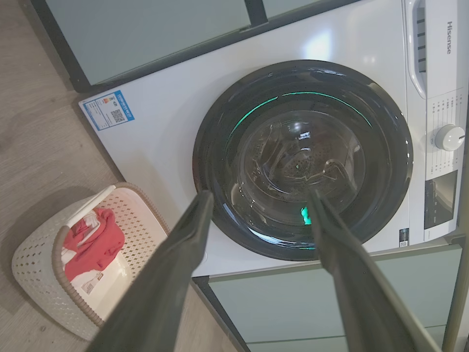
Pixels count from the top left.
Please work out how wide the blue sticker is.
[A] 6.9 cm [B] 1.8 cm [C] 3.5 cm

[A] 6.9 cm

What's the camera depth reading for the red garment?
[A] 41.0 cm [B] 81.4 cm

[A] 41.0 cm

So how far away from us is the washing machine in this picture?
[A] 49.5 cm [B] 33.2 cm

[A] 49.5 cm

